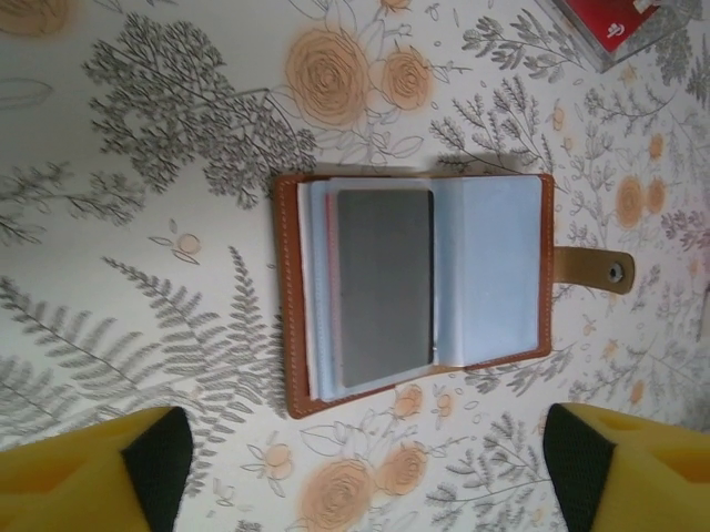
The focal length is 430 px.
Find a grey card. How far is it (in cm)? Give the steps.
Pixel: (385, 249)
Edges: (383, 190), (383, 377)
Size in pixels = 377 - 190 = 187 px
Real size ≈ 8.5 cm
Depth = focal length * real size / size in pixels = 430 * 8.5 / 187 = 19.5 cm
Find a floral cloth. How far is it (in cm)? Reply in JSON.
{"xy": [153, 115], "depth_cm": 15.0}
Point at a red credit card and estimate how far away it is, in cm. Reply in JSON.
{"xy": [612, 21], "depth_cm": 25.7}
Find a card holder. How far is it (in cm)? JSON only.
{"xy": [474, 232], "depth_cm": 21.3}
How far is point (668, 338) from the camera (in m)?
0.38
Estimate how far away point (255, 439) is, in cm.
18.3
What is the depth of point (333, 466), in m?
0.20
